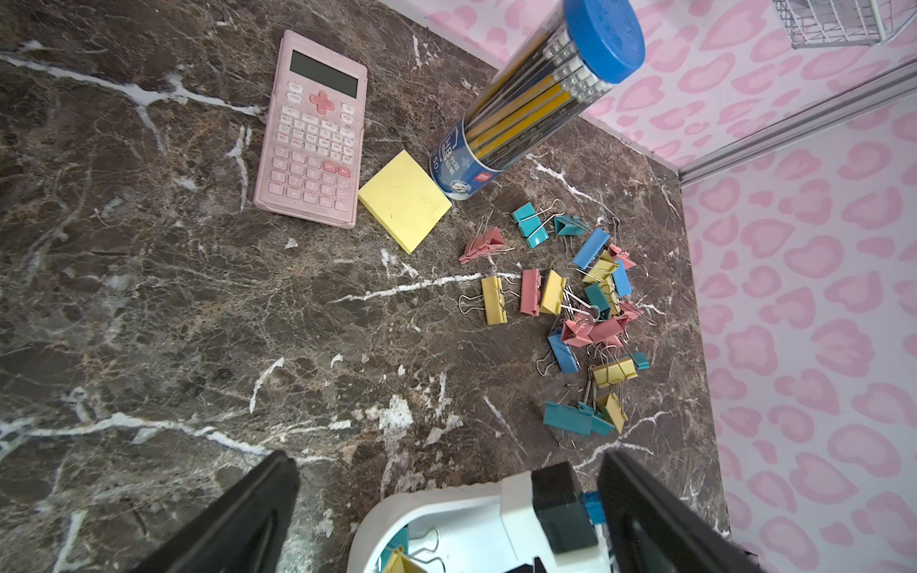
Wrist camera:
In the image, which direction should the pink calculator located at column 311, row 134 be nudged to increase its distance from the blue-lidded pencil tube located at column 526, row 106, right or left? left
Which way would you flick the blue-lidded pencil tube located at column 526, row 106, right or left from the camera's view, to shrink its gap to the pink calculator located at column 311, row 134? left
